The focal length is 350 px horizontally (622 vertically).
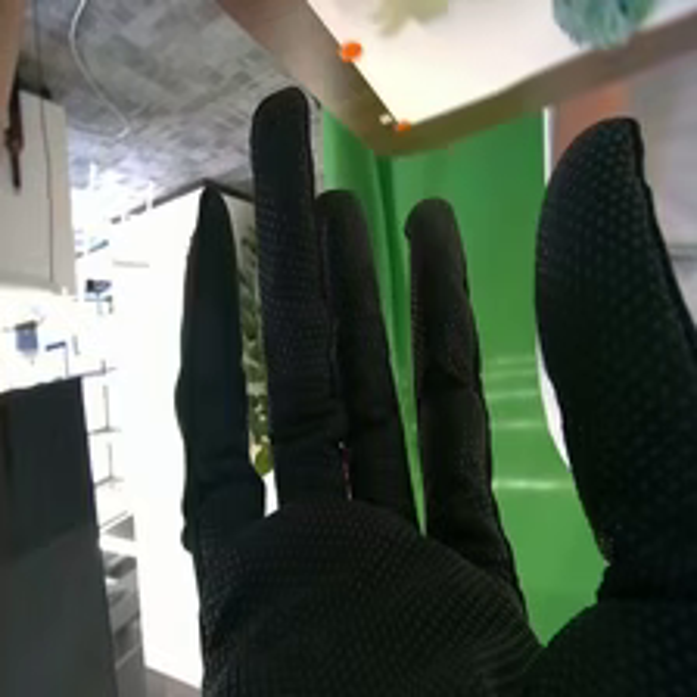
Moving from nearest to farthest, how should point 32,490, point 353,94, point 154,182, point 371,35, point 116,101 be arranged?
point 371,35
point 353,94
point 32,490
point 116,101
point 154,182

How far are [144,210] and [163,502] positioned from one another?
123.8 centimetres

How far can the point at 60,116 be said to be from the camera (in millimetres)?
1627

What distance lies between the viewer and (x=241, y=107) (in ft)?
5.933

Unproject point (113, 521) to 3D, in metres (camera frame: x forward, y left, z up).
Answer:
(3.370, 2.304, -0.952)

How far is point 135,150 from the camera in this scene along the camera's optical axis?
2038mm

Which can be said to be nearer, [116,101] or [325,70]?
[325,70]

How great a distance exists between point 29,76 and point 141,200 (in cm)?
112.3

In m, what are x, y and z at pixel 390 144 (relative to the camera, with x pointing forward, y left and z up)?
(0.289, -0.032, 0.093)

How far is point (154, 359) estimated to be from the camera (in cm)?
259.2

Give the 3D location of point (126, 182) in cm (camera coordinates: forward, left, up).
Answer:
(233.1, 151.0, 61.8)

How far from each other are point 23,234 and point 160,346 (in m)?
1.127

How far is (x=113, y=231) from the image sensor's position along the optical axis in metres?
2.688

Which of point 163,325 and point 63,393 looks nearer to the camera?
point 63,393

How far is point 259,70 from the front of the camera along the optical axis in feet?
5.282

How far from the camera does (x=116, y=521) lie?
3.366 meters

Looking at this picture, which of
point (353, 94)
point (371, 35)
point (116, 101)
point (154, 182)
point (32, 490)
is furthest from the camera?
point (154, 182)

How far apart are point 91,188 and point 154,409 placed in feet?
3.080

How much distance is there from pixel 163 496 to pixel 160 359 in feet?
1.906

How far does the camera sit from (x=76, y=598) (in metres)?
0.606

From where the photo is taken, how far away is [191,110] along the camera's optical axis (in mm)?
1790

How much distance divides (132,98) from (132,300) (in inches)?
49.18

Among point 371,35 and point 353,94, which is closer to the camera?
point 371,35
